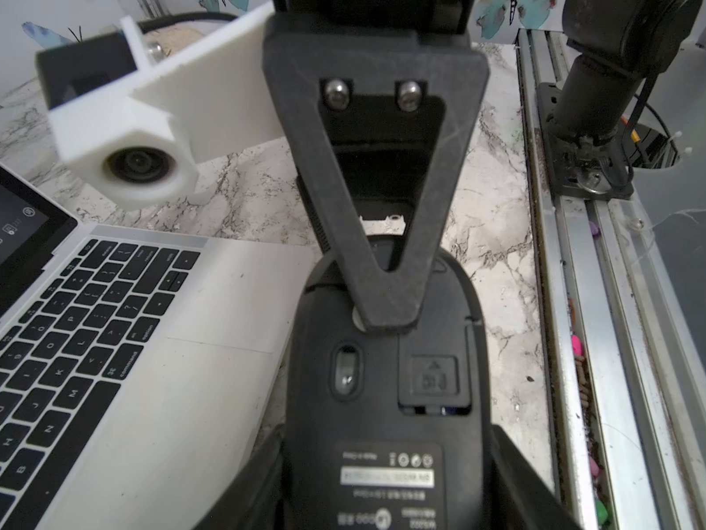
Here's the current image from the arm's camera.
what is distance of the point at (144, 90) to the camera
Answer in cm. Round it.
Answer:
10 centimetres
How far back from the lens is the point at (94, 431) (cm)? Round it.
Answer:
19 centimetres
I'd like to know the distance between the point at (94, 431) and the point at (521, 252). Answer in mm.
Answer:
314 millimetres
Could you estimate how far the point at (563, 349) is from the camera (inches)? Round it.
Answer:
7 inches
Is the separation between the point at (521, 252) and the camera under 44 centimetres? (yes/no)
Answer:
yes
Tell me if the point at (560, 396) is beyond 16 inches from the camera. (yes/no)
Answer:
no
